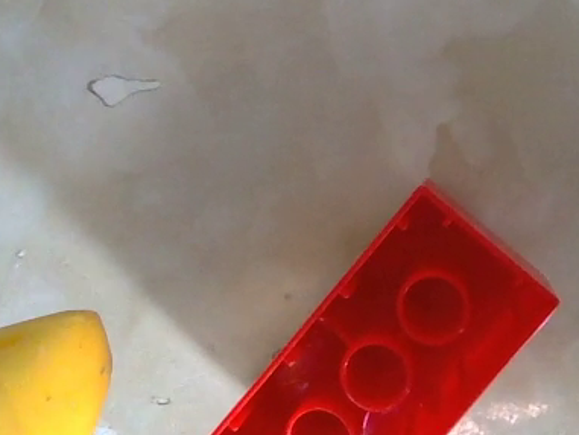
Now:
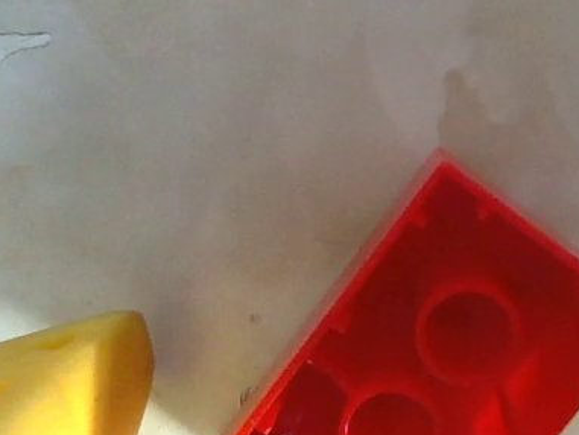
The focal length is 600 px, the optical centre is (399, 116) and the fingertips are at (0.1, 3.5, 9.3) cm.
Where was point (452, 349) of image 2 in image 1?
[421, 317]
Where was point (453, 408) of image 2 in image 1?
[420, 358]
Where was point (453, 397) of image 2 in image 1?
[420, 351]
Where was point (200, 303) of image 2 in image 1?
[249, 283]
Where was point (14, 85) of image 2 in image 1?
[132, 116]
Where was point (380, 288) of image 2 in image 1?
[374, 270]
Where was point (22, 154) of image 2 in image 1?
[133, 165]
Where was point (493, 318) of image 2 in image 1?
[451, 297]
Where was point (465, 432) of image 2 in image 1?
[427, 376]
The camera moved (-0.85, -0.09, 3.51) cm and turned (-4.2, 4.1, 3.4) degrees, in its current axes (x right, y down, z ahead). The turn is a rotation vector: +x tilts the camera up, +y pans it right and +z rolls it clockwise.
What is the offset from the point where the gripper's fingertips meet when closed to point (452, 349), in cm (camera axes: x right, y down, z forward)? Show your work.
In image 1: (421, 317)
Lens distortion: small
With the camera's turn undone = (421, 317) rotated by (4.2, -4.1, -3.4) degrees = (388, 269)
Disparity in y = 269 - 349 = -80 px
Pixels from centre = 269 - 116 = 153 px
Depth = (focal length · move down - pixels from centre · move ahead) / disparity = (600 · (-0.09) - 153 · 3.51) / (-80) = (-54 - 537.03) / (-80) = -591.03 / (-80) = 7.4 cm
Right of the camera = (x - centre x) · depth / focal length = (452 - 399) · 7.4 / 600 = 0.7 cm
Down from the camera = (y - centre y) · depth / focal length = (349 - 116) · 7.4 / 600 = 2.9 cm
Offset = (right, down, depth) - fingertips = (0.7, 2.9, 7.4) - (0.1, 3.5, 9.3) = (0.6, -0.6, -1.9) cm
Between the fingers? maybe
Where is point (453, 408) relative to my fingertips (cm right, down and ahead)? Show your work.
In image 1: (420, 358)
Lens distortion: small
With the camera's turn undone = (420, 358) rotated by (4.2, -4.1, -3.4) degrees = (390, 308)
Disparity in y = 308 - 408 = -100 px
Pixels from centre = 308 - 116 = 192 px
Depth = (focal length · move down - pixels from centre · move ahead) / disparity = (600 · (-0.09) - 192 · 3.51) / (-100) = (-54 - 673.92) / (-100) = -727.92 / (-100) = 7.3 cm
Right of the camera = (x - centre x) · depth / focal length = (453 - 399) · 7.3 / 600 = 0.7 cm
Down from the camera = (y - centre y) · depth / focal length = (408 - 116) · 7.3 / 600 = 3.6 cm
Offset = (right, down, depth) - fingertips = (0.7, 3.6, 7.3) - (0.1, 3.5, 9.3) = (0.6, 0.1, -2.0) cm
Between the fingers? yes
